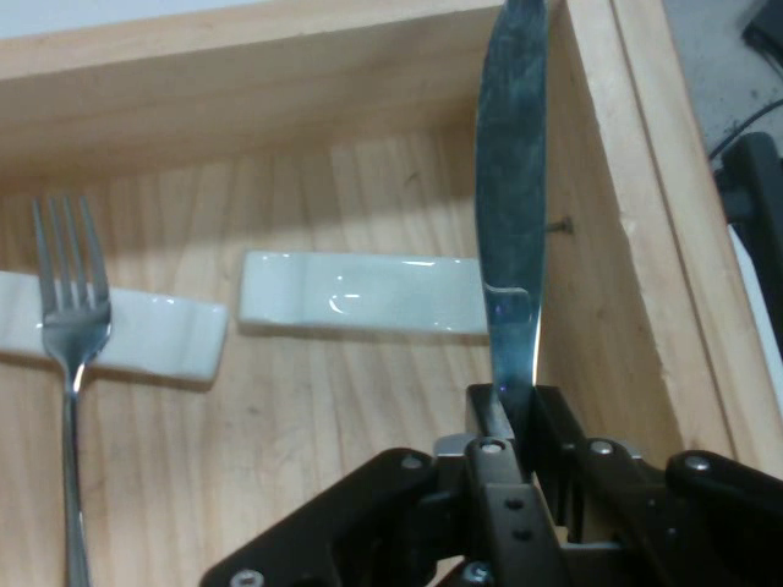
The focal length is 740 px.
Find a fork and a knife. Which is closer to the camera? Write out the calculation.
Fork: pixel (77, 321), depth ≈ 31.3 cm
Knife: pixel (512, 98), depth ≈ 17.5 cm
Comparison: 17.5 < 31.3
Closer: knife
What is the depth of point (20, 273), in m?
0.321
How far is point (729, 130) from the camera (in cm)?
106.5
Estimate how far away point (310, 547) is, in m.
0.106
